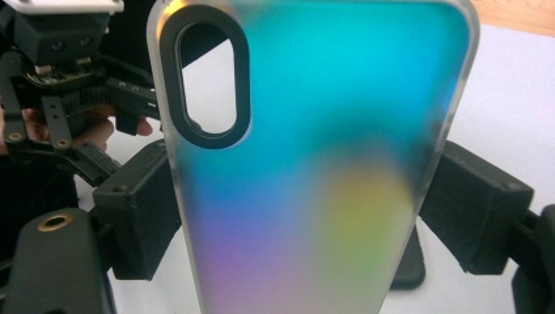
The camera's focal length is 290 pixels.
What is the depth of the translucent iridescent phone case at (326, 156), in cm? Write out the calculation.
Physical size ≈ 6.8 cm
Endpoints: (170, 156), (437, 156)
Size in pixels = 437 - 170 = 267 px
Depth = focal length × physical size / size in pixels = 290 × 6.8 / 267 = 7.4 cm
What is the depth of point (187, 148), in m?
0.069
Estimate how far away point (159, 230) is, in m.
0.078
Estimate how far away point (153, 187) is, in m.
0.074
